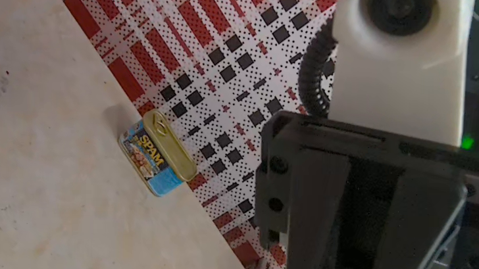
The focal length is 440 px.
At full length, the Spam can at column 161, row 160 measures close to 9.3cm.
